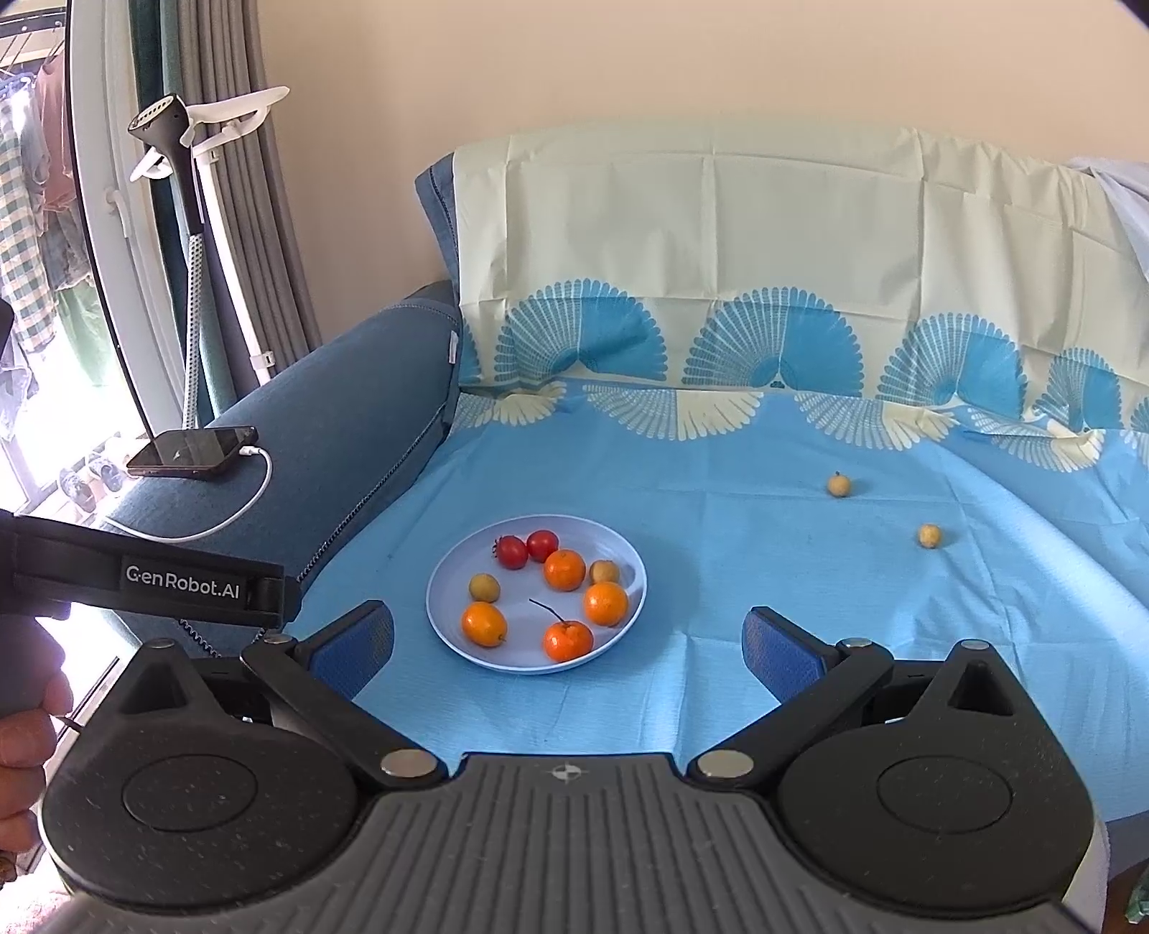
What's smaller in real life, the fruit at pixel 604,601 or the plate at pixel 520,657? The fruit.
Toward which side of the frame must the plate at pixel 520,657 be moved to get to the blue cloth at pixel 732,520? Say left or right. Right.
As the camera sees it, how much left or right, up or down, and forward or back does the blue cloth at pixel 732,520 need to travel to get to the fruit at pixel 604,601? Left by 14.3 centimeters, down by 5.9 centimeters, back by 11.2 centimeters.
